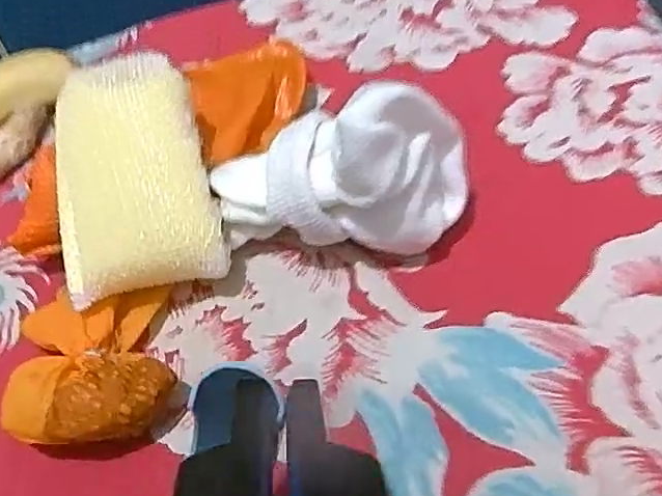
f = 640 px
Query: From the camera's view, would pushing the banana on its left side make it slide toward the pale yellow sponge? Answer in JSON.
Result: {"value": "yes"}
Query: Would choosing the pale yellow sponge be an error if the request was for whichever of the pale yellow sponge and the banana is further right in the image? Answer in JSON.
Result: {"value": "no"}
Query: Suppose the banana were placed in the pale yellow sponge's spot. Would it appear smaller in the camera image than it does now? Answer in JSON.
Result: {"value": "no"}
Query: A laser rangefinder at the camera fires one pulse that strikes both the banana and the pale yellow sponge. Does the reflection off the banana come back earlier? Answer in JSON.
Result: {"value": "no"}
